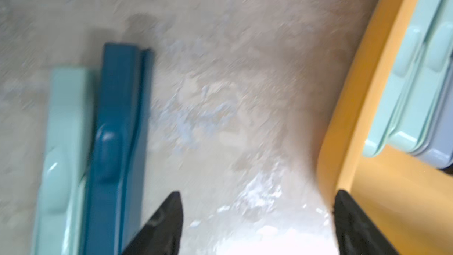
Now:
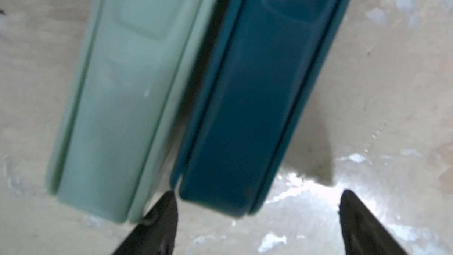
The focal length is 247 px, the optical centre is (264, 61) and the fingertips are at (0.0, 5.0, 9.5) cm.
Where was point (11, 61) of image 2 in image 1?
out of view
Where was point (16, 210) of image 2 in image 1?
out of view
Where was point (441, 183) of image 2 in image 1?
[245, 220]
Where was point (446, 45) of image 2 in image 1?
[215, 149]
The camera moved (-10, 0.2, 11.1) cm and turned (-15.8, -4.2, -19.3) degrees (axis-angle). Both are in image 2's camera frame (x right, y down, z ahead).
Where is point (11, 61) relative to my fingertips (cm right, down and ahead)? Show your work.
In image 1: out of view, so can't triangulate
Estimated depth ~ 8.9 cm
Right of the camera = (x - centre x) * depth / focal length = (11 - 264) * 8.9 / 247 = -9.1 cm
Down from the camera = (y - centre y) * depth / focal length = (61 - 61) * 8.9 / 247 = 0.0 cm
Offset = (right, down, depth) - fingertips = (-9.1, 0.0, 8.9) - (0.0, 5.0, 9.5) = (-9.1, -5.0, -0.6) cm
Would the fingertips close on that exact spot? no
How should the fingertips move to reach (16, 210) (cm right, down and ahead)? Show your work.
In image 1: out of view, so can't triangulate
Estimated depth ~ 10.2 cm
Right of the camera ~ -10.3 cm
Down from the camera ~ 5.8 cm
Offset = (right, down, depth) - fingertips = (-10.3, 5.8, 10.2) - (0.0, 5.0, 9.5) = (-10.3, 0.8, 0.7) cm
Would the fingertips close on that exact spot? no
